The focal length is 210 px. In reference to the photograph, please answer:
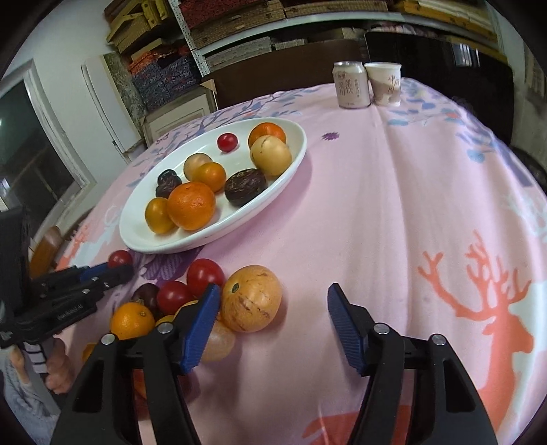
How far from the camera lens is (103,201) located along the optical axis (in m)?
0.39

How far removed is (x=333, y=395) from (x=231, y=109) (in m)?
0.62

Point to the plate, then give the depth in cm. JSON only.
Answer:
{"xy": [297, 154], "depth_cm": 18.0}

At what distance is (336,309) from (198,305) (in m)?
0.07

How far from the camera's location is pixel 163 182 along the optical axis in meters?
0.25

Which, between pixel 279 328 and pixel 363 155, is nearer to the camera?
pixel 279 328

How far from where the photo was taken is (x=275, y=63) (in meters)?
0.83

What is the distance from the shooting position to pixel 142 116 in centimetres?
118.5

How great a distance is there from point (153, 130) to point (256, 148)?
56.81 inches

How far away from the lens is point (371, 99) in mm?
322

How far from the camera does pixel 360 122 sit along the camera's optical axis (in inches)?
10.89

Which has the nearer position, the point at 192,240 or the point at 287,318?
the point at 287,318

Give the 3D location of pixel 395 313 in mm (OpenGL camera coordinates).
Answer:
(71, -47, -103)

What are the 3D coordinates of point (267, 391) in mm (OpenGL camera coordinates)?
(-4, -92, -98)

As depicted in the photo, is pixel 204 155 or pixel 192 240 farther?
pixel 204 155

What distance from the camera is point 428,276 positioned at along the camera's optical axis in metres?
0.11

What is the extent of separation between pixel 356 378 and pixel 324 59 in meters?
1.18

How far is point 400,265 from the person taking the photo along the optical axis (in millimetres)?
121

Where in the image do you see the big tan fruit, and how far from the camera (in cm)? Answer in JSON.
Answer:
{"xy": [251, 298], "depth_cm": 10.9}
